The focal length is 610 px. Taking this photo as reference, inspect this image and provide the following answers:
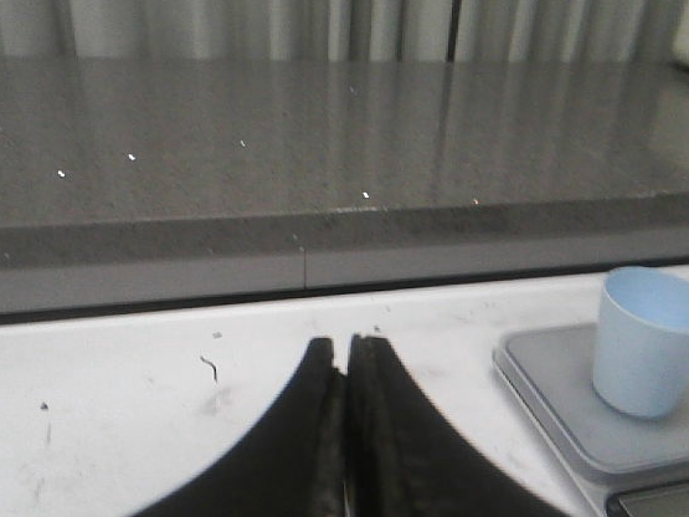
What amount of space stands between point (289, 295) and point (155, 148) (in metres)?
0.240

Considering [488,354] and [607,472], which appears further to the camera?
[488,354]

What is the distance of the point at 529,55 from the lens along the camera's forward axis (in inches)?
48.47

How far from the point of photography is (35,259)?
0.532 m

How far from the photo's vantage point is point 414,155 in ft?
2.328

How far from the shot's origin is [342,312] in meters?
0.594

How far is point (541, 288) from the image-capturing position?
25.49 inches

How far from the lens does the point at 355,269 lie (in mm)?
611

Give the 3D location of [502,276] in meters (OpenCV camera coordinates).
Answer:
(0.171, 0.019, 0.659)

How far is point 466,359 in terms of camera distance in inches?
21.15

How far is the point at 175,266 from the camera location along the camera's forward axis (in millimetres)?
565

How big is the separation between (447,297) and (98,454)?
1.151ft

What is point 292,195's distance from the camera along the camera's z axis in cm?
59.5

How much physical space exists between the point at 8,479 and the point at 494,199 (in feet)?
1.537

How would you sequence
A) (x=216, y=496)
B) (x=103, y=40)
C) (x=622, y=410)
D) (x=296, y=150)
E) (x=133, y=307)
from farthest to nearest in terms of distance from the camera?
(x=103, y=40) > (x=296, y=150) > (x=133, y=307) > (x=622, y=410) > (x=216, y=496)

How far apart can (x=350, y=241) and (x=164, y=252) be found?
0.172 m

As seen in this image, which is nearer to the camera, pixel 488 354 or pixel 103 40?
pixel 488 354

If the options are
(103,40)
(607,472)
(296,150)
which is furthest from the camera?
(103,40)

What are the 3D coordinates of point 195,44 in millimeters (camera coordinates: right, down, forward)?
(-264, -379, 1077)

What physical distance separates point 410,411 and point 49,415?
44.4 cm

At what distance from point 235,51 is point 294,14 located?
13.2cm

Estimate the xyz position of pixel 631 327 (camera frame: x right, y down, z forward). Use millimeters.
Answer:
(185, 44, 395)

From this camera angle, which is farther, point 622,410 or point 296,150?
point 296,150
